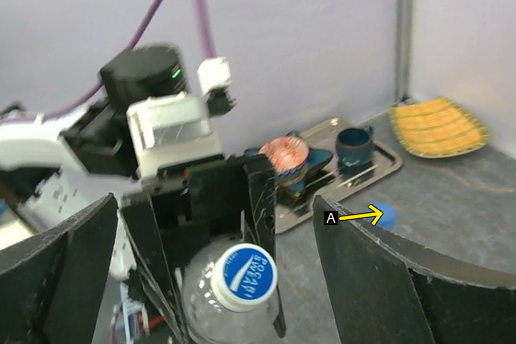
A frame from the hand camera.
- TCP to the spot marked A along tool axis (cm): 15.3
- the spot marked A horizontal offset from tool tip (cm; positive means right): 20.5
